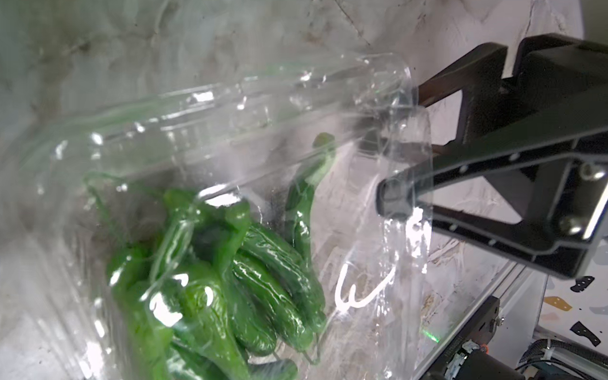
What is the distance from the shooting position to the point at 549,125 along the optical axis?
129 mm

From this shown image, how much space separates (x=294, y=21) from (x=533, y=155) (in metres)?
0.113

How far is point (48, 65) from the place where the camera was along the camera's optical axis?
99 millimetres

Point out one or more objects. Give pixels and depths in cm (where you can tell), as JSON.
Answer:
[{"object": "peppers", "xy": [213, 304]}, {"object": "box", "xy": [362, 349], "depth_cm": 27.5}]

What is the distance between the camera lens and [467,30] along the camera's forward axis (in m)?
0.261

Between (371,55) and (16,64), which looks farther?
(371,55)

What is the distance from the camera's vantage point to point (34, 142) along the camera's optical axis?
100 millimetres

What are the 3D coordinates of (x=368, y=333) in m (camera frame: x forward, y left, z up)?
(0.275, -0.051, -0.113)

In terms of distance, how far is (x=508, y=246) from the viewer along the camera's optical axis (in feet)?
0.482

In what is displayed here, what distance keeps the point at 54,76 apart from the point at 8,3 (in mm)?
21

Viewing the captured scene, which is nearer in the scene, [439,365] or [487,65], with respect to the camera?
[487,65]

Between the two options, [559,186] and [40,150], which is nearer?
[40,150]

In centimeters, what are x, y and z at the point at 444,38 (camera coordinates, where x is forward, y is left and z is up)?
(24.4, -9.4, 9.7)

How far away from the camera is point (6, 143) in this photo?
0.095m

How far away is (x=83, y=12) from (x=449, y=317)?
0.411 metres

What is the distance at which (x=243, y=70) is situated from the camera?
147 mm

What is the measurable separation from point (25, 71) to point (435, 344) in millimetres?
413

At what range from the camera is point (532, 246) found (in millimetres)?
138
